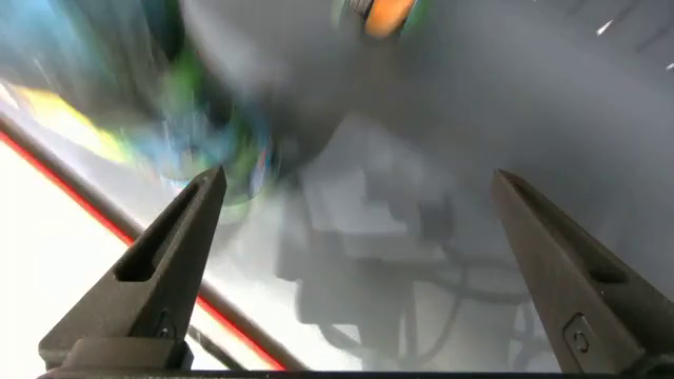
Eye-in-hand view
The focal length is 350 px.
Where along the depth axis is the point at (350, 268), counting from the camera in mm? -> 218 millimetres.
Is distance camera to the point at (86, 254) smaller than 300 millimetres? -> Yes.
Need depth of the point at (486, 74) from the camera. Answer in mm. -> 266 millimetres.
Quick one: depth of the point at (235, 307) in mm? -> 209 millimetres.
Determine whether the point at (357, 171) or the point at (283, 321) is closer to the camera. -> The point at (283, 321).
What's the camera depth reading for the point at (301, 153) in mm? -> 242 millimetres.
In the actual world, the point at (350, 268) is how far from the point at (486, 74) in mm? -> 184 millimetres.
